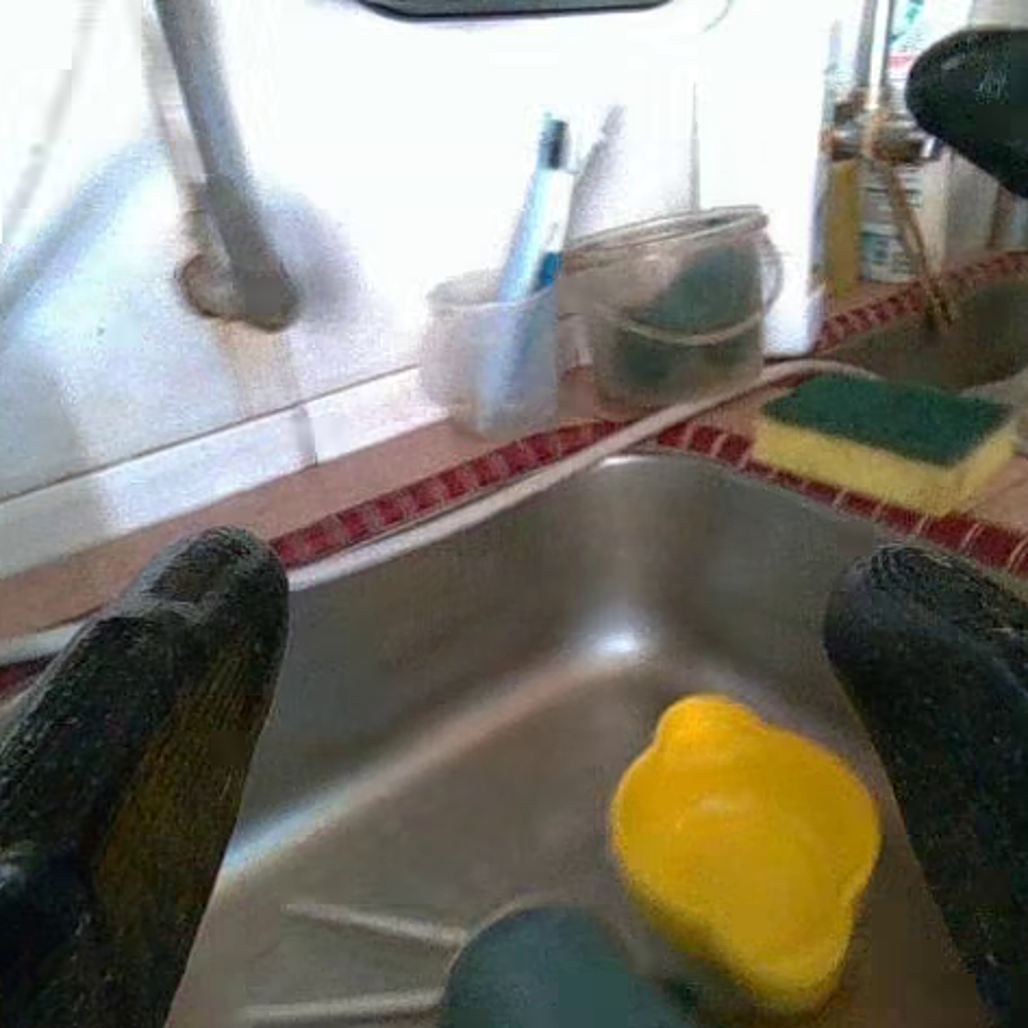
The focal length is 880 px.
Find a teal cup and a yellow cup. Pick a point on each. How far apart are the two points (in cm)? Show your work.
Teal cup: at (544, 989), depth ~ 30.0 cm
Yellow cup: at (744, 844), depth ~ 36.2 cm
Gap across the image ~ 9.0 cm
Depth gap = 36.2 - 30.0 = 6.2 cm
Straight-line distance = sqrt(gap across the image**2 + depth gap**2) = sqrt(9.0**2 + 6.2**2) = 10.9 cm
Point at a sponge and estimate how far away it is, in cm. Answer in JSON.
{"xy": [881, 435], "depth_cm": 38.5}
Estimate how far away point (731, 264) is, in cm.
45.4
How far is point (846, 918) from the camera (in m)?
0.320
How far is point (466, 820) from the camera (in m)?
0.438
